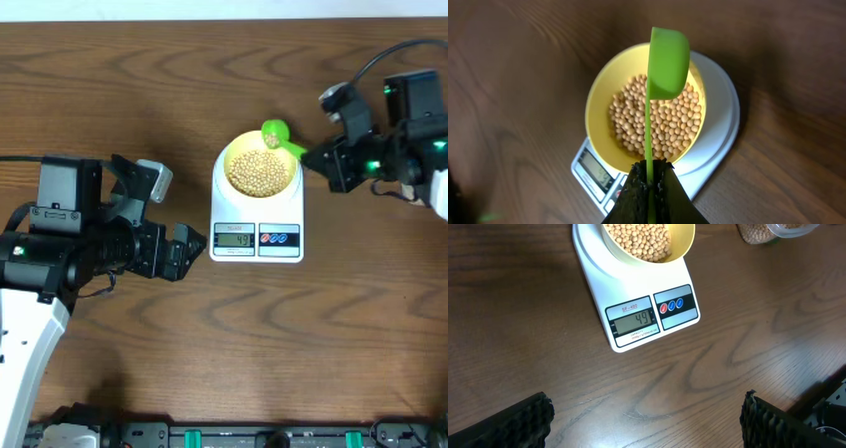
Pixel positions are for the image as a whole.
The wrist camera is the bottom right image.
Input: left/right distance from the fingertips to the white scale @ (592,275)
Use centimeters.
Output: Left by 7.3 centimeters.
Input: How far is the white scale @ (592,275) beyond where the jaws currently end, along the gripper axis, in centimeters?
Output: 19.7 centimeters.
